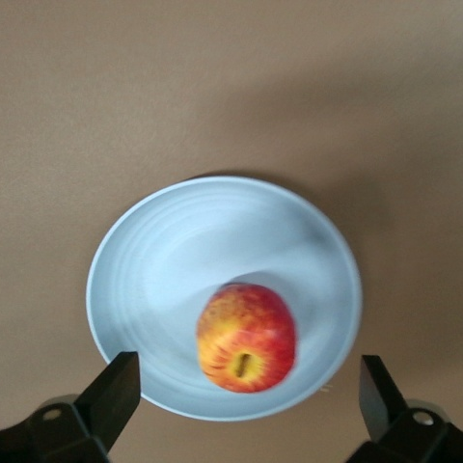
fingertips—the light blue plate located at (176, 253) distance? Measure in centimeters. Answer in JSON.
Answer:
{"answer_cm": 13.9}
